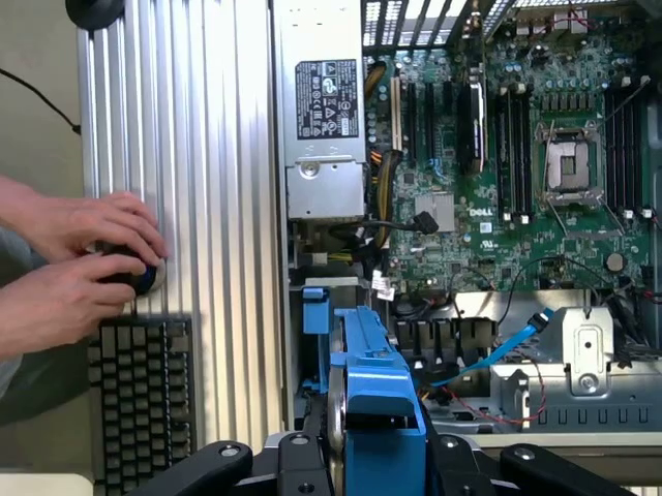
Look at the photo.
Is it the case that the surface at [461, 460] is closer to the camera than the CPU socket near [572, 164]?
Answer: Yep
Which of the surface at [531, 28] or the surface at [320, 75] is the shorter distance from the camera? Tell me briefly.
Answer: The surface at [320, 75], by the look of it.
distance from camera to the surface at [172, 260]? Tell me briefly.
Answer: Approximately 20.3 inches.
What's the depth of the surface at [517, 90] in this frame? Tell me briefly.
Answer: It's 17.8 inches away.
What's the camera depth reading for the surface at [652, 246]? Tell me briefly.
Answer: The camera is 18.2 inches from the surface at [652, 246].
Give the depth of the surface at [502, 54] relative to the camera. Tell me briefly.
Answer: Close to 18.5 inches.
